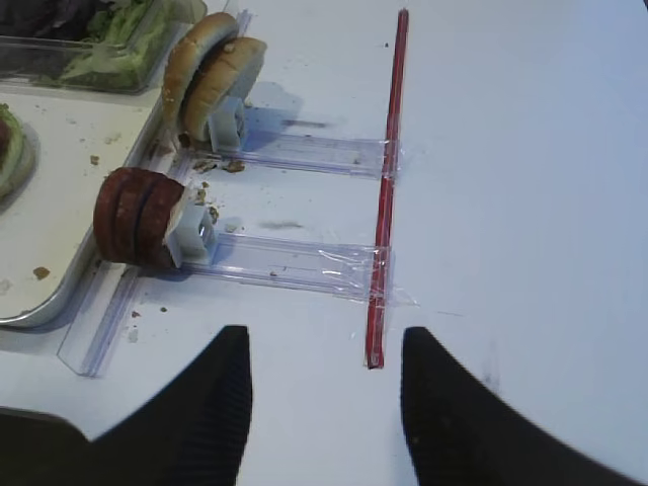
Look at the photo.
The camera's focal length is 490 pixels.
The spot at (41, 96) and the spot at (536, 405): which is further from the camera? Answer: The spot at (41, 96) sits farther back.
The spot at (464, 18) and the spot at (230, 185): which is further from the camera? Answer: The spot at (464, 18) sits farther back.
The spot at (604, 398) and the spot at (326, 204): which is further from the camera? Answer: The spot at (326, 204) sits farther back.
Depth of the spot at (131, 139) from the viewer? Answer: Approximately 16.2 inches.
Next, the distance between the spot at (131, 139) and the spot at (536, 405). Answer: Just about 14.0 inches.
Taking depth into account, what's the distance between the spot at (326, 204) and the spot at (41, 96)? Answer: Approximately 11.0 inches.
